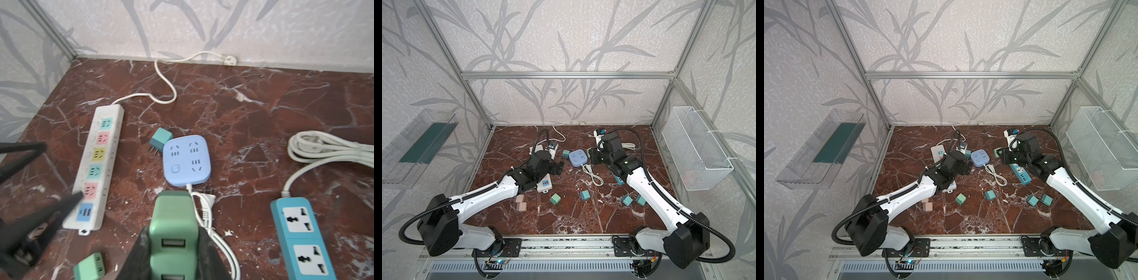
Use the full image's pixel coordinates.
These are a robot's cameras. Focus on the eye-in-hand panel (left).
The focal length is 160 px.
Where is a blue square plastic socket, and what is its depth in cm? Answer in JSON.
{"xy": [186, 160], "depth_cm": 33.6}
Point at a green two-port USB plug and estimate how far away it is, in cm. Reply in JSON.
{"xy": [172, 218], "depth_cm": 7.3}
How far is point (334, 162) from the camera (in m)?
0.298
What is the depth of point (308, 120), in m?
0.340
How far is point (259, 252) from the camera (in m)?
0.271
